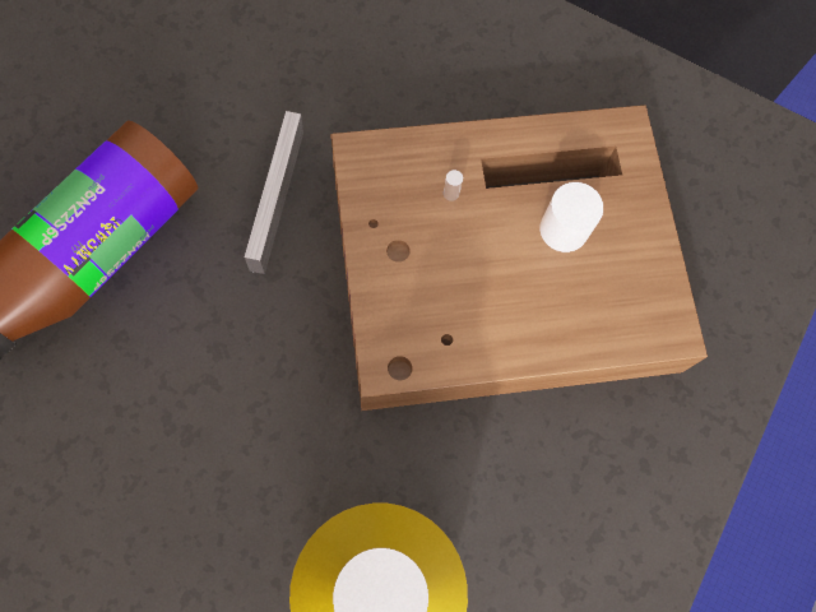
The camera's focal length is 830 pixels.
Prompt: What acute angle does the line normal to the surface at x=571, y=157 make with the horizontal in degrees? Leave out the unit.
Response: 0

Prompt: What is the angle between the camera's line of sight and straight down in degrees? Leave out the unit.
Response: 18

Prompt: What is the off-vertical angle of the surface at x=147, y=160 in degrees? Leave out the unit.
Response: 70

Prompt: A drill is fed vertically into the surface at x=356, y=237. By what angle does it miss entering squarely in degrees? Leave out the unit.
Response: 0

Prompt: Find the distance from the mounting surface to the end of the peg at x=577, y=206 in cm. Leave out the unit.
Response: 3

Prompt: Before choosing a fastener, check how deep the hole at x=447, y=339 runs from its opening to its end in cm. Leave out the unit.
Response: 1

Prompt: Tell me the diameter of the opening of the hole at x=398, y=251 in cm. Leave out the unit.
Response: 1

